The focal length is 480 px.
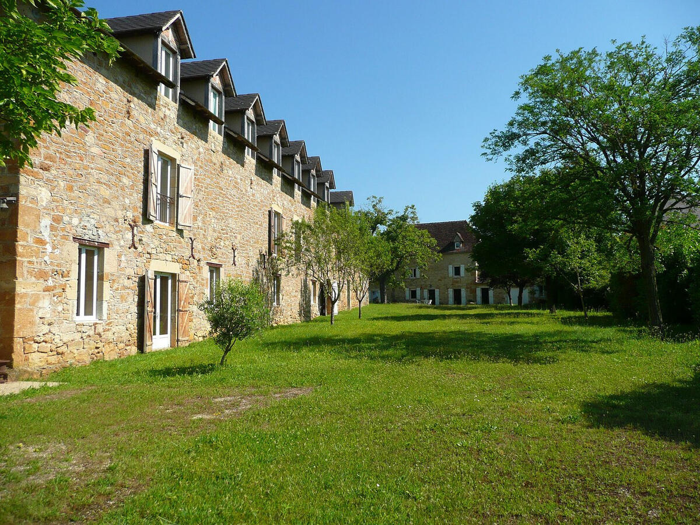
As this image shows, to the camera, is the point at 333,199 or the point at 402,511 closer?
the point at 402,511

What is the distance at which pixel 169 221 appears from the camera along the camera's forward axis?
12688 mm

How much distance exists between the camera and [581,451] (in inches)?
183

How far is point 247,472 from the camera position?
4.15 meters

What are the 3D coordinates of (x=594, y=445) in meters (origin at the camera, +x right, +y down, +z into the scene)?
(2.46, 1.85, 4.80)

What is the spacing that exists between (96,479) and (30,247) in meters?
5.84

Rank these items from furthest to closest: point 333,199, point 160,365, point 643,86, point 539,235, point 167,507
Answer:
point 333,199
point 539,235
point 643,86
point 160,365
point 167,507

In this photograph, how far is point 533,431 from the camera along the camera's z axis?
5.27m

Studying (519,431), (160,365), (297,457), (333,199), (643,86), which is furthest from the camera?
(333,199)

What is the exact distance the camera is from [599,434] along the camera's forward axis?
16.9ft

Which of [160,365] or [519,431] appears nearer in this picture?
[519,431]

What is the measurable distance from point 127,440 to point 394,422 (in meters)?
2.94

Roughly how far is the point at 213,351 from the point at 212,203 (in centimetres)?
503

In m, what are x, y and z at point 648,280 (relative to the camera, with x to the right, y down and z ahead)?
(8.39, 0.52, 13.37)

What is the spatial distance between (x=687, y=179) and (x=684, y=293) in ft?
19.6

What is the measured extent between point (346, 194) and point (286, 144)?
17689 mm

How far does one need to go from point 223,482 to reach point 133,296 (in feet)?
26.8

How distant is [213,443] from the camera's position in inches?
193

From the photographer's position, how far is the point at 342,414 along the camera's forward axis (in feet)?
20.0

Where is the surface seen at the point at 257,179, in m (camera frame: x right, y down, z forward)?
(-3.58, -3.22, 18.44)

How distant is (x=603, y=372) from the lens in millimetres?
8875

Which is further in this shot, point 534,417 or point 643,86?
point 643,86

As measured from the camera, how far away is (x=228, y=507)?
351 cm
